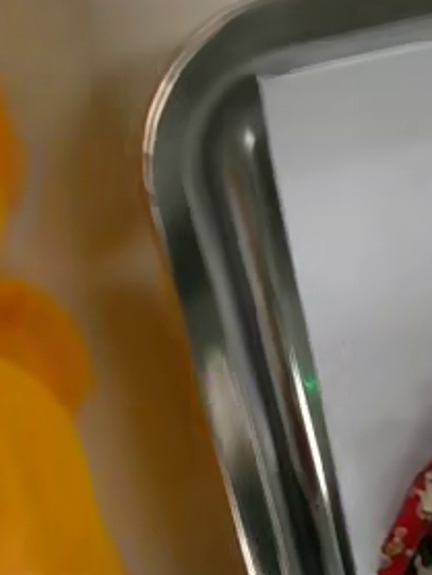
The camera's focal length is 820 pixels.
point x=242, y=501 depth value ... 216 millimeters.
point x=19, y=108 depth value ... 211 millimeters.
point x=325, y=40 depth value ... 183 millimeters.
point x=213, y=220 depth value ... 202 millimeters.
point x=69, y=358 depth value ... 214 millimeters.
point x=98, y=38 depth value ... 207 millimeters.
